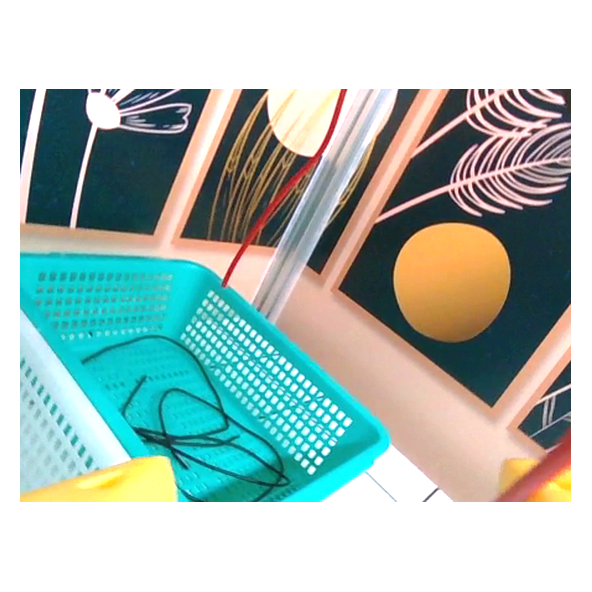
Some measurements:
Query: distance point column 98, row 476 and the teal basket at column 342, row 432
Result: 18.1 inches
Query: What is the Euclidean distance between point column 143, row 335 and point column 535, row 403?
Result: 20.7 inches
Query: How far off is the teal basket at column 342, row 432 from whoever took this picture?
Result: 20.5 inches
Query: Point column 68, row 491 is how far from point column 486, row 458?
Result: 27.7 inches
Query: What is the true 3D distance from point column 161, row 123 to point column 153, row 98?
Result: 1.2 inches
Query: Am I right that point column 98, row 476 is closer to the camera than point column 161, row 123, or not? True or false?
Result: true
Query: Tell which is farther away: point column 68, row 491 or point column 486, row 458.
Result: point column 486, row 458
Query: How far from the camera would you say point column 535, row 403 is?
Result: 25.2 inches
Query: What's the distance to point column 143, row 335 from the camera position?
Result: 24.6 inches
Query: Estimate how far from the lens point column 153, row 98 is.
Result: 21.2 inches
